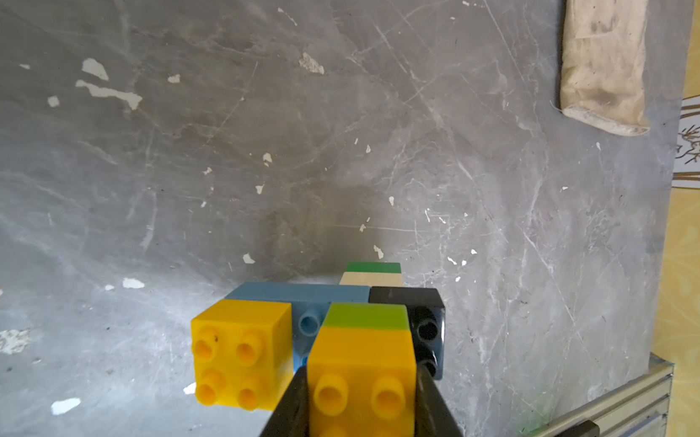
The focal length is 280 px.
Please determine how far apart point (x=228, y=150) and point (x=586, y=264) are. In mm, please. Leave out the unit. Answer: 381
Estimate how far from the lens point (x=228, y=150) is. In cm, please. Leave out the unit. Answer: 15.7
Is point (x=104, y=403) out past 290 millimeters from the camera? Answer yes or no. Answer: no
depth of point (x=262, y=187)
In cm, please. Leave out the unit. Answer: 16.6
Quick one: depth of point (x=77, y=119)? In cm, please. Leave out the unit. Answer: 13.1
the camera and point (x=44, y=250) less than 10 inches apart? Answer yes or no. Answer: yes
